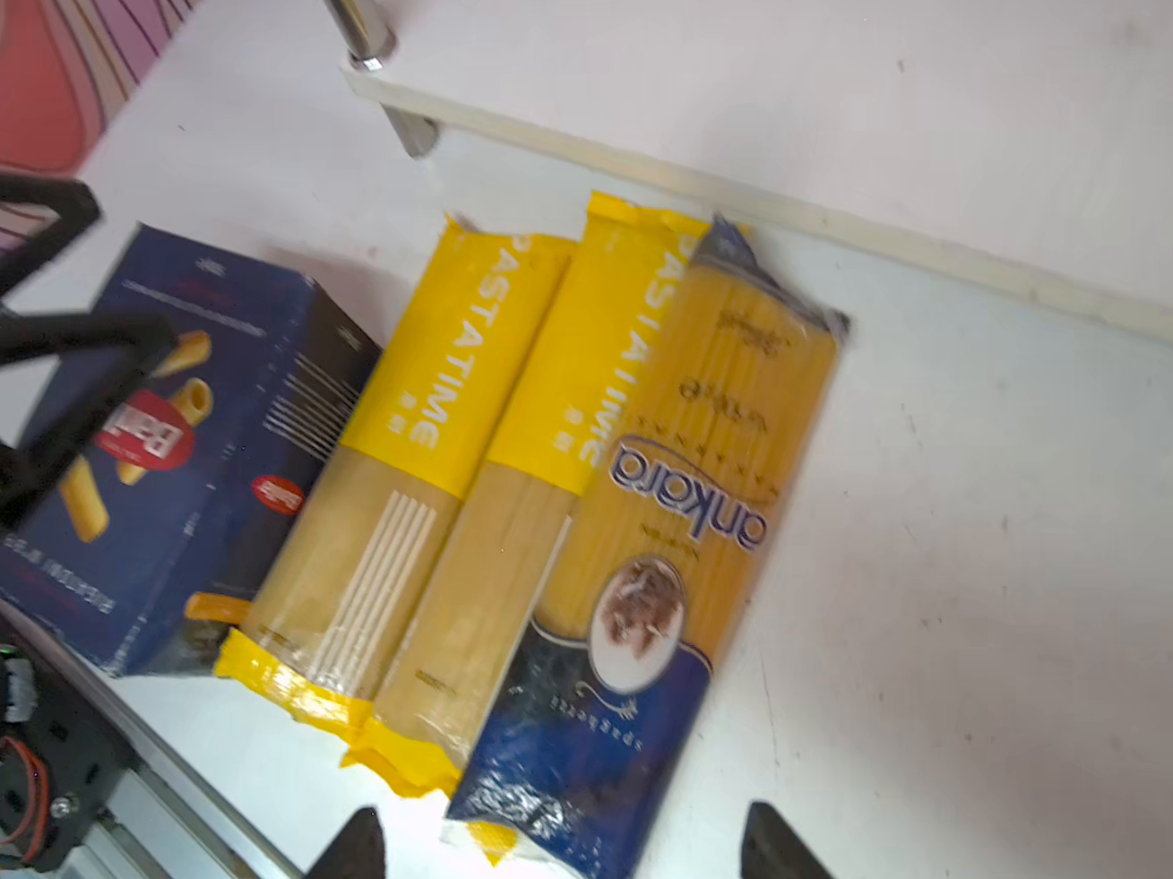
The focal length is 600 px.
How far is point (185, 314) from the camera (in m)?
0.320
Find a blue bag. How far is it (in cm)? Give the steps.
Pixel: (647, 535)
Endpoints: (533, 848), (772, 275)
Apparent size = sqrt((772 - 533)^2 + (848 - 275)^2) = 621 px
Actual size ≈ 26.2 cm
Depth = focal length * actual size / apparent size = 600 * 26.2 / 621 = 25.3 cm
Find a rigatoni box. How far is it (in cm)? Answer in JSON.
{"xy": [193, 479], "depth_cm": 28.9}
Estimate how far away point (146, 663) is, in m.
0.281
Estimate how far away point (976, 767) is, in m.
0.244
